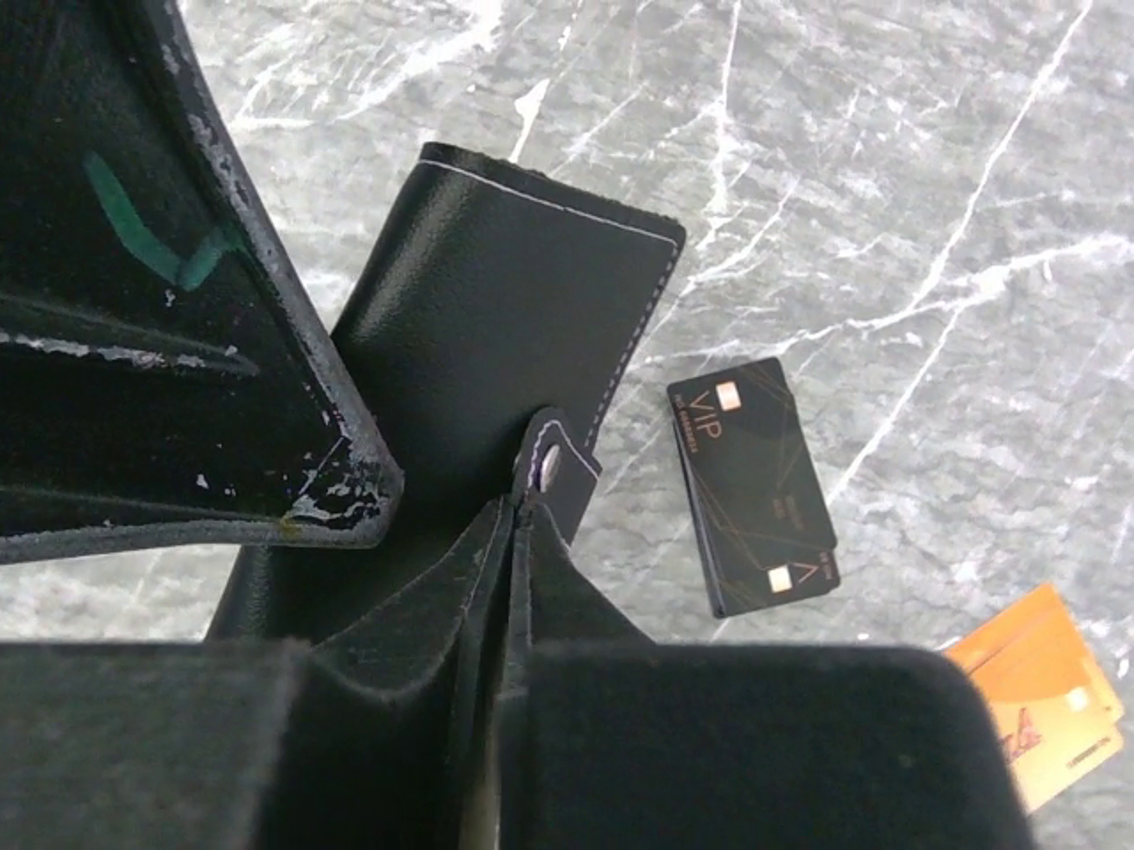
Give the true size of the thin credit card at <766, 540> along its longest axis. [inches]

3.9 inches.

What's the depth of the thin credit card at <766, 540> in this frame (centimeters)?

31.9 centimeters.

